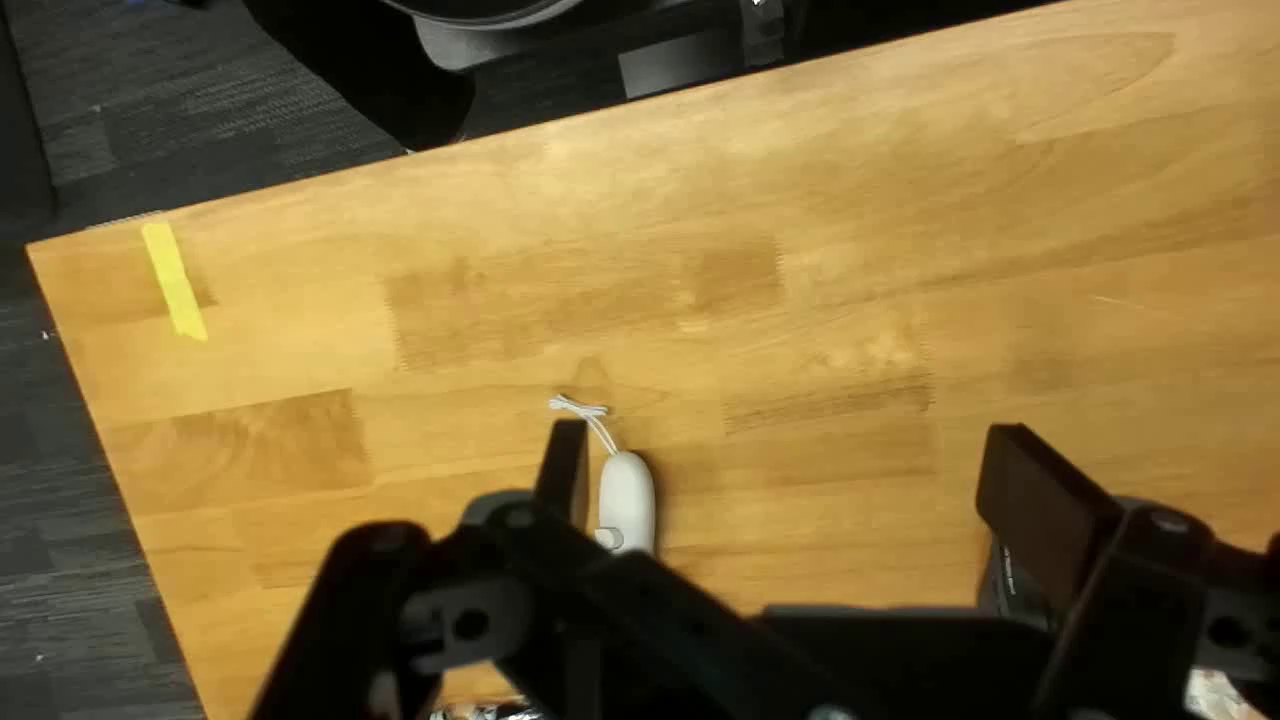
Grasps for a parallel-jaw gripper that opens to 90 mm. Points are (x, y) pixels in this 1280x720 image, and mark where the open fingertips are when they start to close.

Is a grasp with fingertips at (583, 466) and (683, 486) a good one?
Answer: Yes

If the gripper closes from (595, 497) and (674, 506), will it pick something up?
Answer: Yes

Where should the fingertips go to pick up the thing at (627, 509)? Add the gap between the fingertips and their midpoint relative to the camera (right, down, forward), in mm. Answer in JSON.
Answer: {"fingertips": [[596, 477], [670, 476]], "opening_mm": 53, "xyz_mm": [-7, 80, 514]}

